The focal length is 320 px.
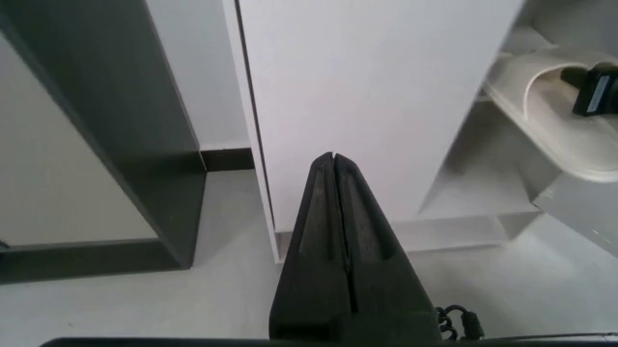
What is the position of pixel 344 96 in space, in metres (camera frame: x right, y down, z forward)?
(0.039, -0.086, 0.336)

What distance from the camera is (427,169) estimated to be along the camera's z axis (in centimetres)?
44.4

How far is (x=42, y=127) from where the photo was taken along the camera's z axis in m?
0.332

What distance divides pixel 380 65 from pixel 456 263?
495 mm

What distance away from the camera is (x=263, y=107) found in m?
0.336

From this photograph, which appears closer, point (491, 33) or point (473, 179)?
point (491, 33)

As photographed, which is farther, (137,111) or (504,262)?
(504,262)

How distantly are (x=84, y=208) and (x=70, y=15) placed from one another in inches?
9.97

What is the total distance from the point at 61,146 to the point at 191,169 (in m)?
0.329

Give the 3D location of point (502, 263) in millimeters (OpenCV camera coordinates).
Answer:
(398, 175, 642)

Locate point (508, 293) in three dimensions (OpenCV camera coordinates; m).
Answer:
(0.391, 0.225, 0.612)

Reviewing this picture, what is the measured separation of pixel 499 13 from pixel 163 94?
0.507 metres

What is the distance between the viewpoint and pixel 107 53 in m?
0.387

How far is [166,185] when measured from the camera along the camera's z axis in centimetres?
54.1

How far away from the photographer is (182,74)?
0.600 meters

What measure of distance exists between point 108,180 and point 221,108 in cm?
31.0

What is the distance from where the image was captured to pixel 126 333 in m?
0.559

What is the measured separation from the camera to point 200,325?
56.8 centimetres

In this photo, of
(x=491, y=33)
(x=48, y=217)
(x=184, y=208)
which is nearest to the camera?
(x=491, y=33)

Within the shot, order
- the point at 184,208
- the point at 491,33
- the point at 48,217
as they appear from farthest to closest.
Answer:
the point at 184,208 > the point at 48,217 > the point at 491,33

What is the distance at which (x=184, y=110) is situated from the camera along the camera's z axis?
2.168 feet

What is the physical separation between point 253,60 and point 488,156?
1.736 feet

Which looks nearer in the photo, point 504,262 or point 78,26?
point 78,26
